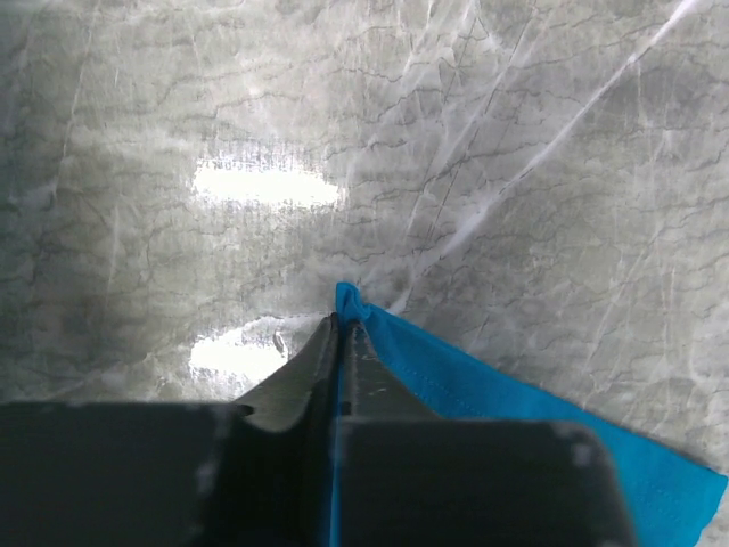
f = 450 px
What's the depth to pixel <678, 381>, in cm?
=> 15.7 cm
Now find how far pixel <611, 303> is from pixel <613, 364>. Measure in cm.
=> 2.2 cm
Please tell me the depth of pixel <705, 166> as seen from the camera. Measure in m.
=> 0.141 m
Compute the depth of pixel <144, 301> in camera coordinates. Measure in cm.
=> 15.3 cm
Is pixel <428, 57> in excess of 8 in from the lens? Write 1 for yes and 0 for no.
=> 0
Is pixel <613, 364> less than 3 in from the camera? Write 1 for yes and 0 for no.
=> 0
